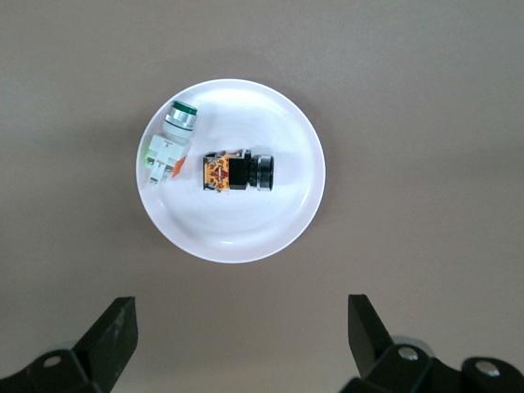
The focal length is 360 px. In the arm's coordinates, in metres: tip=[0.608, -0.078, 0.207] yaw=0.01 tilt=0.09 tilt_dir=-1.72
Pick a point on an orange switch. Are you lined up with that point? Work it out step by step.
Orange switch: at (238, 172)
Where the gripper would land: (255, 186)
Gap right in the picture ≈ -0.015 m
Gap up in the picture ≈ 0.021 m
Picture right, in the arm's axes = (cos(yaw), sin(yaw)) = (cos(0.01), sin(0.01)) = (1.000, 0.010)
Picture up, in the arm's axes = (-sin(yaw), cos(yaw)) = (-0.010, 1.000)
Move = gap right × picture right + gap up × picture up = -0.015 × (1.000, 0.010) + 0.021 × (-0.010, 1.000) = (-0.015, 0.021) m
New position = tip + move = (0.608, -0.078) + (-0.015, 0.021) = (0.593, -0.057) m
Distance to move = √((-0.015)² + 0.021²) = 0.026 m
Lined up (within 0.02 m)? 0.026 ≥ 0.02, so no
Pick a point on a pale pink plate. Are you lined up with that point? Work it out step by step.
Pale pink plate: at (273, 225)
Where the gripper would land: (255, 186)
Gap right in the picture ≈ 0.018 m
Gap up in the picture ≈ -0.042 m
Picture right, in the arm's axes = (cos(yaw), sin(yaw)) = (cos(0.01), sin(0.01)) = (1.000, 0.010)
Picture up, in the arm's axes = (-sin(yaw), cos(yaw)) = (-0.010, 1.000)
Move = gap right × picture right + gap up × picture up = 0.018 × (1.000, 0.010) + (-0.042) × (-0.010, 1.000) = (0.018, -0.042) m
New position = tip + move = (0.608, -0.078) + (0.018, -0.042) = (0.626, -0.120) m
Distance to move = √(0.018² + (-0.042)²) = 0.046 m
Lined up (within 0.02 m)? 0.046 ≥ 0.02, so no
